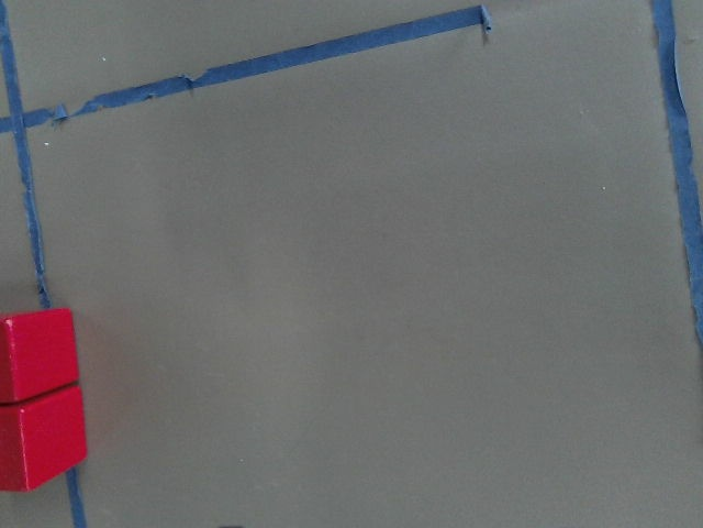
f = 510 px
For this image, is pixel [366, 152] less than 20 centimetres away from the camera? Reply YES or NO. NO
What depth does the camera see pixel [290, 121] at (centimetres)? approx. 30.7 centimetres
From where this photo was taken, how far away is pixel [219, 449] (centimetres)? approx. 32.4 centimetres
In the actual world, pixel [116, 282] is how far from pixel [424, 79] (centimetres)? approx. 23.2 centimetres
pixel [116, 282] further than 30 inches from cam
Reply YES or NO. NO
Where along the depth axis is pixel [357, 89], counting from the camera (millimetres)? approx. 299 millimetres
